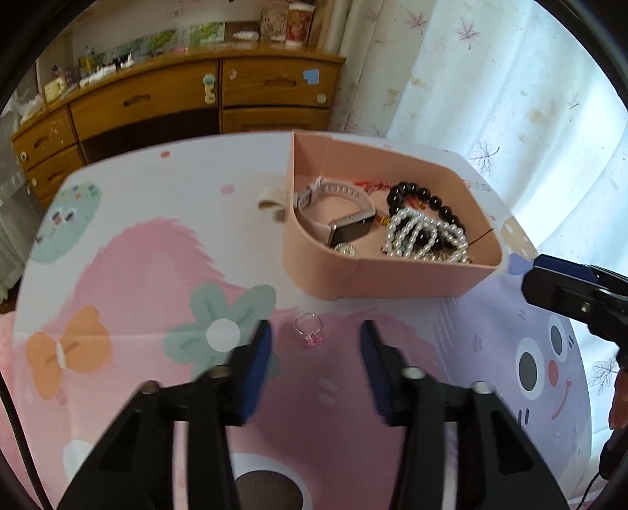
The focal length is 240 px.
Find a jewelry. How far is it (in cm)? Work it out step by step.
Location: (308, 325)
Endpoints: (300, 315), (322, 342)
Size in the image = sqrt((322 - 300)^2 + (342 - 315)^2) = 35 px
Real size ≈ 2.2 cm
Depth = focal length * real size / size in the image = 240 * 2.2 / 35 = 15.1 cm
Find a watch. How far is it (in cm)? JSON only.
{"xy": [354, 225], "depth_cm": 17.2}
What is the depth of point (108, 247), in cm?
14.8
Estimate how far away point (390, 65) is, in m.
0.363
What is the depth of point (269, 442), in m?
0.105
